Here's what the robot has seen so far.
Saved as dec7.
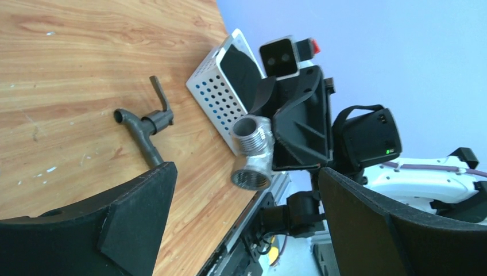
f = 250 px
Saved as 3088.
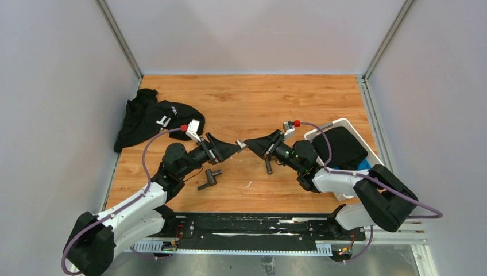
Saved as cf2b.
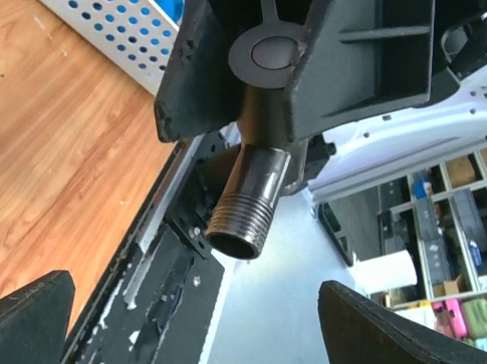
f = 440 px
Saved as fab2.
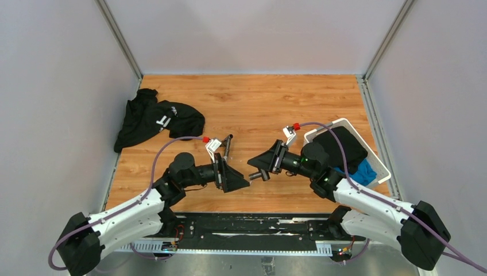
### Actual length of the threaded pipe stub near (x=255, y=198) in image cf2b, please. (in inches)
1.5

